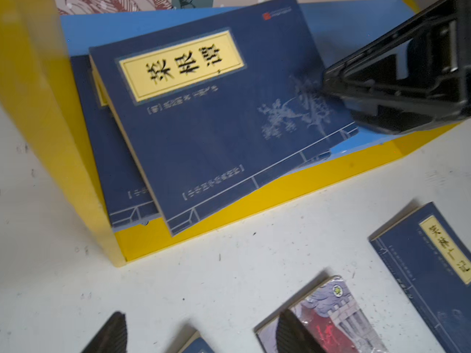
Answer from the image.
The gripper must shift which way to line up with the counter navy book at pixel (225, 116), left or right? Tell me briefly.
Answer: Right!
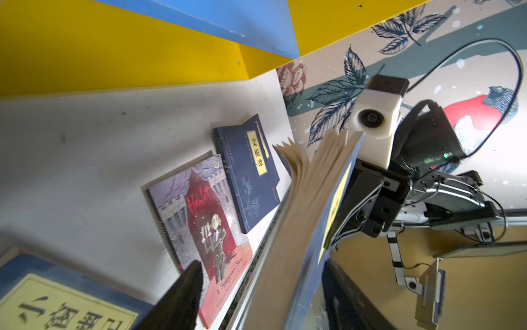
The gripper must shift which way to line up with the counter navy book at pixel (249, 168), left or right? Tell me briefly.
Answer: Left!
